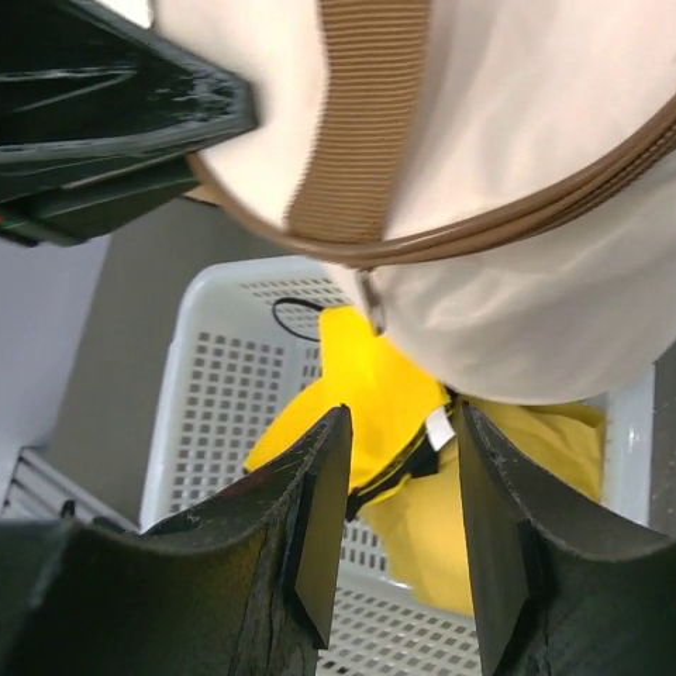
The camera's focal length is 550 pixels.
If you rotated this photo by 180 degrees, would the brown zipper located at column 364, row 249 be the higher of the two, compared with the brown strap located at column 376, row 38?
Answer:
yes
The bag located at column 504, row 169 would end up on which side, right or left, if the picture were turned through 360°?
Answer:
right
If this photo were printed as a transparency, would the bag located at column 504, row 169 appear on the right or left when viewed face-down?
Answer:
left
